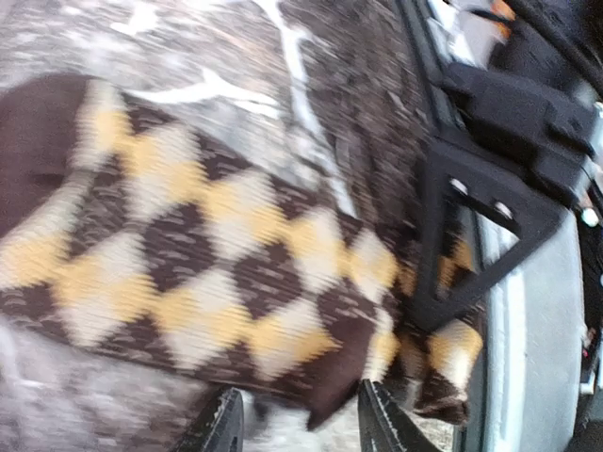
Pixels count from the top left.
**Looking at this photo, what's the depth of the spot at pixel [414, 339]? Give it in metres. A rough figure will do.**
0.13 m.

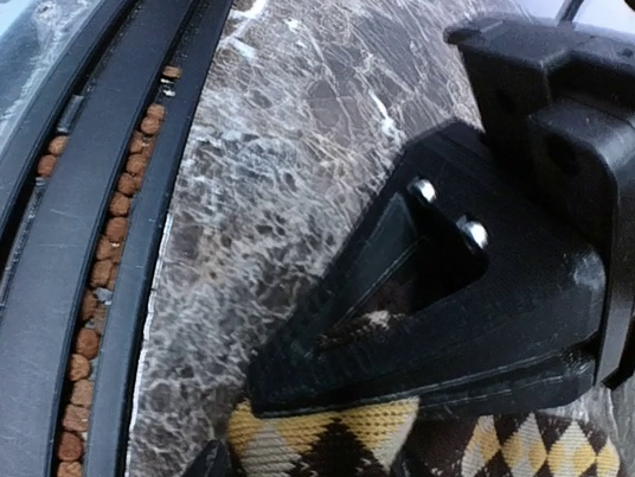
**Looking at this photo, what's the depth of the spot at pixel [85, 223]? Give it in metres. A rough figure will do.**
0.11 m.

